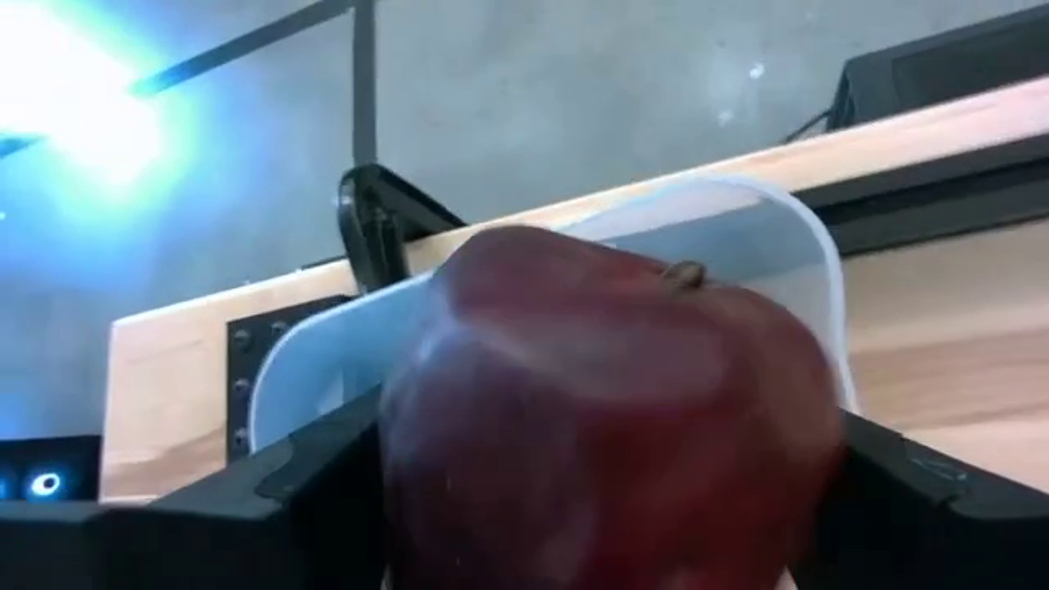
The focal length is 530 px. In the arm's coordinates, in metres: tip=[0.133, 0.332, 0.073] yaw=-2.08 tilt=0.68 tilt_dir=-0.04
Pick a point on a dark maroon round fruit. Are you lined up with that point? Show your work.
Dark maroon round fruit: pixel (607, 408)
Where the gripper would land if lowered straight down: (578, 392)
Gap right in the image ≈ 0.016 m
Gap up in the image ≈ -0.006 m
Image right, in the arm's axes = (cos(yaw), sin(yaw)) = (cos(-2.08), sin(-2.08)) = (-0.487, -0.873)
Image up, in the arm's axes = (-sin(yaw), cos(yaw)) = (0.873, -0.487)
Move = gap right * image right + gap up * image up = 0.016 * (-0.487, -0.873) + (-0.006) * (0.873, -0.487) = (-0.013, -0.011) m
Goal = tip + move = (0.133, 0.332) + (-0.013, -0.011) = (0.120, 0.321) m
Distance to move = sqrt((-0.013)^2 + (-0.011)^2) = 0.017 m
Lined up (within 0.02 m)? 0.017 < 0.02, so yes
